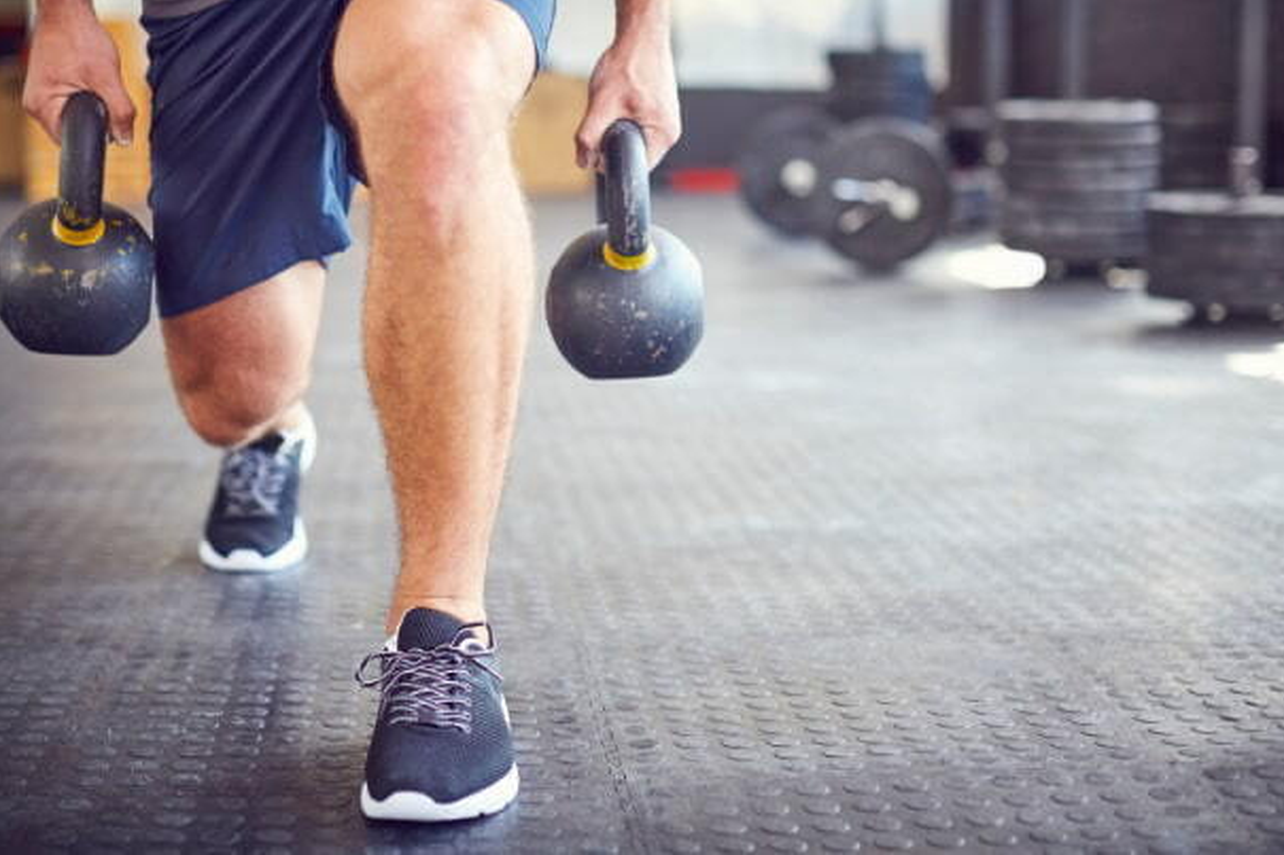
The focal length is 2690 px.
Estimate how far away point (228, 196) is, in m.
3.53
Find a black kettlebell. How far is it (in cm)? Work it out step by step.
Position in the image: (75, 255)
Endpoints: (68, 353), (85, 94)
Span in the image = √((85 − 68)² + (353 − 94)²) = 260 px
True span ≈ 32.8 cm
Depth = focal length × true span ÷ span in the image = 2690 × 32.8 ÷ 260 = 339.4 cm
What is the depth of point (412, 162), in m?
3.08
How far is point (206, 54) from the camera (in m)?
3.44
